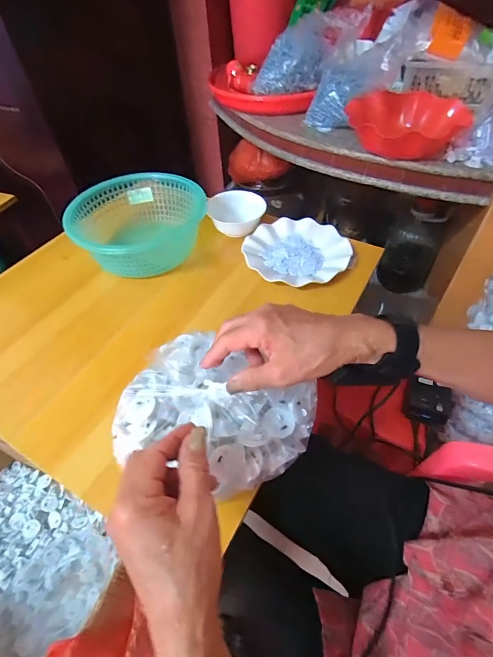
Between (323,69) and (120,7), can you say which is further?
(120,7)

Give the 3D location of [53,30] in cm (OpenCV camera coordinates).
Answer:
(-53.2, -82.2, 98.3)

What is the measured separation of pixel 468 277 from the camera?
772mm

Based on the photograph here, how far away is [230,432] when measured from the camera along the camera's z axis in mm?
358

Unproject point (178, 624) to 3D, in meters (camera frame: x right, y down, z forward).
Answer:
(-0.039, 0.168, 0.202)

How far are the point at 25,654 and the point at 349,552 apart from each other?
0.648m

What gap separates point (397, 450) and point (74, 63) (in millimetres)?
1338

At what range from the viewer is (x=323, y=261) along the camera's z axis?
641 millimetres

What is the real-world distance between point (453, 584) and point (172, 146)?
140.7 cm

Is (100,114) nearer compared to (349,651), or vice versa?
(349,651)

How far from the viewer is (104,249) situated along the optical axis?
55.8cm

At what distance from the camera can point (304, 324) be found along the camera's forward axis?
1.008ft

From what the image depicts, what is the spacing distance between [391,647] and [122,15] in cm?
140.3

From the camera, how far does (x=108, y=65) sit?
1.068m

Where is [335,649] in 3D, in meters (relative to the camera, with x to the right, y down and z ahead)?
(0.088, 0.315, 0.349)

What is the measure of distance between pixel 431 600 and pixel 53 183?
1082 mm

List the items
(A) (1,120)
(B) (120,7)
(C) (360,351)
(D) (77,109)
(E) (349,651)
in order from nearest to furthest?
(C) (360,351) < (E) (349,651) < (A) (1,120) < (B) (120,7) < (D) (77,109)

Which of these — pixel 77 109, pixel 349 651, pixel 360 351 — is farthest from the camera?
pixel 77 109

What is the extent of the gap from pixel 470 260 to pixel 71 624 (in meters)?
1.086

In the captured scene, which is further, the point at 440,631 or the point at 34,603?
the point at 34,603

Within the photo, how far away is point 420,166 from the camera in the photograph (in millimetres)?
685

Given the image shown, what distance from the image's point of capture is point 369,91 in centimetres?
72.3

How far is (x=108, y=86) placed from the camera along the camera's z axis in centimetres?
111.5
